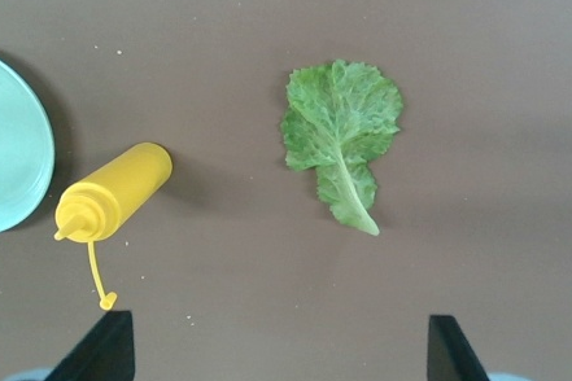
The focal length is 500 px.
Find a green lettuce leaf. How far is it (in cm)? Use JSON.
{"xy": [339, 127], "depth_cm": 47.6}
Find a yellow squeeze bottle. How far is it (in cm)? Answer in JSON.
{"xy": [97, 202], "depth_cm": 36.7}
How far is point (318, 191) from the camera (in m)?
0.500
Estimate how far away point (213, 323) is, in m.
0.559
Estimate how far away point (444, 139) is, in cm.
49.9
